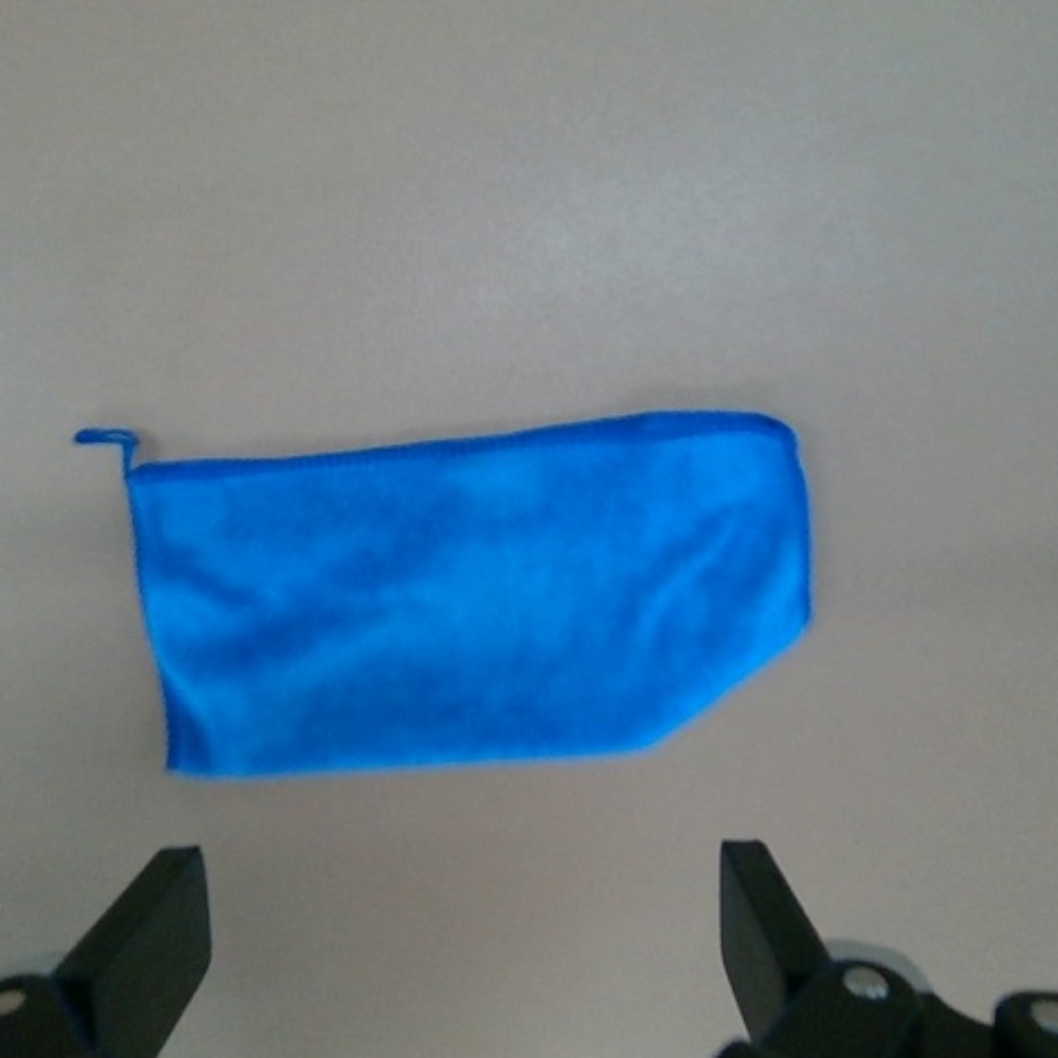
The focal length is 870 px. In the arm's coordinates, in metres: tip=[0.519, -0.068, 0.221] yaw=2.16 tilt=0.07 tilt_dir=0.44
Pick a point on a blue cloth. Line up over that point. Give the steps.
Blue cloth: pixel (553, 589)
Where the gripper would land: (498, 582)
Gap right in the picture ≈ 0.024 m
Gap up in the picture ≈ -0.003 m
Picture right, in the arm's axes = (cos(yaw), sin(yaw)) = (cos(2.16), sin(2.16)) = (-0.556, 0.831)
Picture up, in the arm's axes = (-sin(yaw), cos(yaw)) = (-0.831, -0.556)
Move = gap right · picture right + gap up · picture up = 0.024 · (-0.556, 0.831) + (-0.003) · (-0.831, -0.556) = (-0.011, 0.022) m
Goal = tip + move = (0.519, -0.068) + (-0.011, 0.022) = (0.508, -0.046) m
Distance to move = √((-0.011)² + 0.022²) = 0.025 m
Already lined up (within 0.02 m)? 0.025 ≥ 0.02, so no
